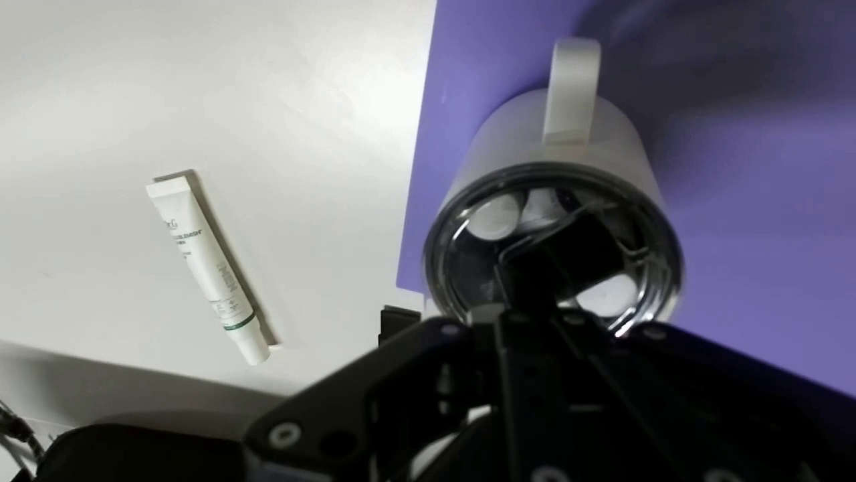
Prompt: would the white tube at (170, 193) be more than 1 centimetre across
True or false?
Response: true

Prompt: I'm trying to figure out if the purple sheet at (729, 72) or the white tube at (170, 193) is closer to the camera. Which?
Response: purple sheet

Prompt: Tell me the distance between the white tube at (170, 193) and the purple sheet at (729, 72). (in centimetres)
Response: 30.9

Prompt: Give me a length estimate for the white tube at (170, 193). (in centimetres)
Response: 14.2

